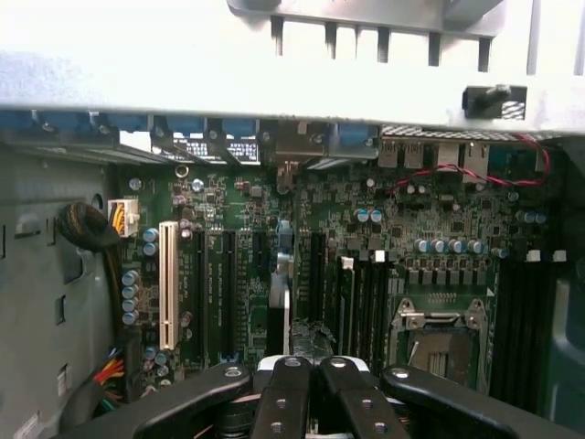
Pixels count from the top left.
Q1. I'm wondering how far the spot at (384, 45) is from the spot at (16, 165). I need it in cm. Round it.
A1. 25 cm.

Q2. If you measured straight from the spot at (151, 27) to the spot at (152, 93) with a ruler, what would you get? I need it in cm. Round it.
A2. 20 cm.

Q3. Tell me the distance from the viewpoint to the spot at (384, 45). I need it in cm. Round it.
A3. 27 cm.

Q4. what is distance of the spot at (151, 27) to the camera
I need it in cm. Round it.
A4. 26 cm.

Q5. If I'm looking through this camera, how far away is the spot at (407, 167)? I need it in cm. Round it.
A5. 25 cm.

